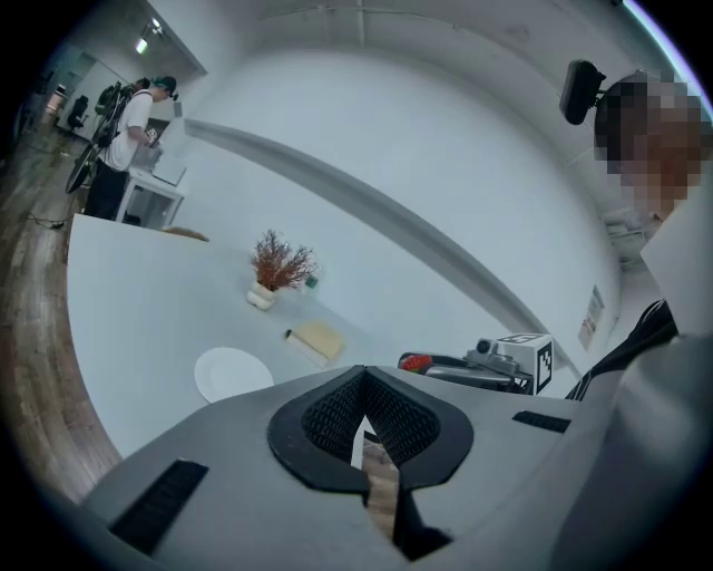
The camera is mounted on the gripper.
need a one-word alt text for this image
Workspace
Tell me the distance from the camera to the plate at (233,373).
Roughly 0.256 m
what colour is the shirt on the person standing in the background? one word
White
If I'm looking through this camera, how far away is pixel (465,190)?
Roughly 0.794 m
Quick one: depth of pixel (414,395)?
Roughly 0.070 m
Of pixel (422,211) and pixel (384,389), which sits deeper in the scene?
Pixel (422,211)
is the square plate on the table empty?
The plate is round, not square, and it's empty.
